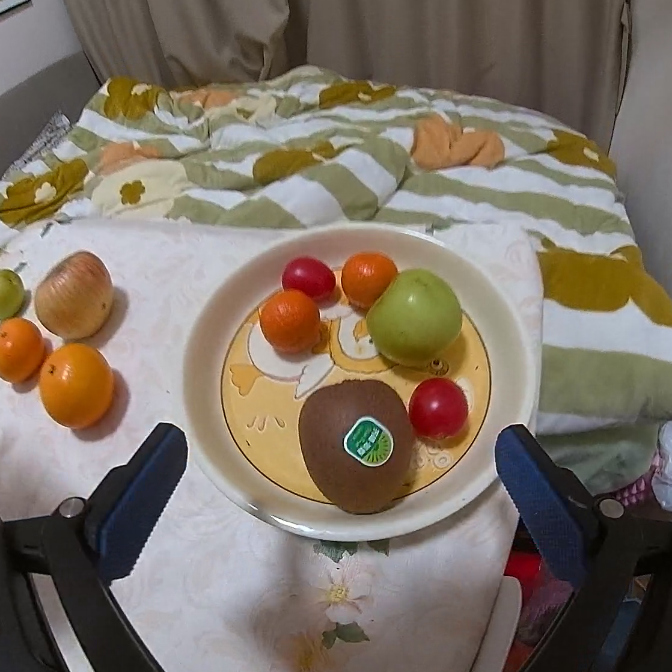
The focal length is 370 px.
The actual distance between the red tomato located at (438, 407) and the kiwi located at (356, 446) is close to 0.049 metres.
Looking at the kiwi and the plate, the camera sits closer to the kiwi.
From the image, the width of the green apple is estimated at 0.045 metres.
